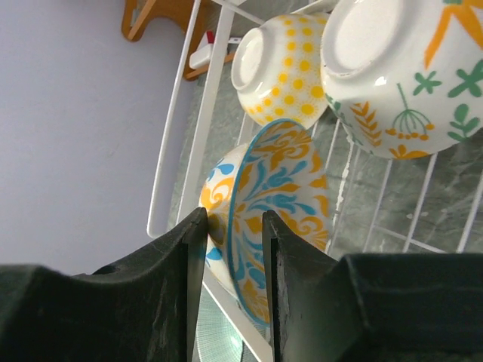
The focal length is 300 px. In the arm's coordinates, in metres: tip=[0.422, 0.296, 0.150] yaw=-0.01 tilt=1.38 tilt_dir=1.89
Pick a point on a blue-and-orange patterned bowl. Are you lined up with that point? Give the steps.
Blue-and-orange patterned bowl: at (274, 173)
Where the gripper would land if lowered straight down: (241, 212)
Error right in the image ~ -0.030 m, ignoring height (the point only appears right of the landing spot because of the viewpoint)
Error up in the image ~ 0.038 m
Image right, in the arm's axes = (cos(yaw), sin(yaw)) = (cos(-0.01), sin(-0.01)) = (1.000, -0.010)
Image up, in the arm's axes = (-sin(yaw), cos(yaw)) = (0.010, 1.000)
Move = error right * image right + error up * image up = -0.030 * (1.000, -0.010) + 0.038 * (0.010, 1.000) = (-0.030, 0.038) m
Target = tip + move = (0.422, 0.296) + (-0.030, 0.038) = (0.392, 0.334) m
Length of the move = sqrt((-0.030)**2 + 0.038**2) = 0.048 m
Lined up (within 0.02 m)? 0.048 >= 0.02, so no
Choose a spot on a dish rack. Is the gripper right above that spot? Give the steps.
Dish rack: at (259, 346)
Where the gripper would land if lowered straight down: (241, 212)
Error right in the image ~ -0.049 m, ignoring height (the point only appears right of the landing spot because of the viewpoint)
Error up in the image ~ -0.074 m
Image right, in the arm's axes = (cos(yaw), sin(yaw)) = (cos(-0.01), sin(-0.01)) = (1.000, -0.010)
Image up, in the arm's axes = (-sin(yaw), cos(yaw)) = (0.010, 1.000)
Move = error right * image right + error up * image up = -0.049 * (1.000, -0.010) + (-0.074) * (0.010, 1.000) = (-0.050, -0.074) m
Target = tip + move = (0.422, 0.296) + (-0.050, -0.074) = (0.372, 0.222) m
Length of the move = sqrt((-0.050)**2 + (-0.074)**2) = 0.089 m
Lined up (within 0.02 m)? 0.089 >= 0.02, so no
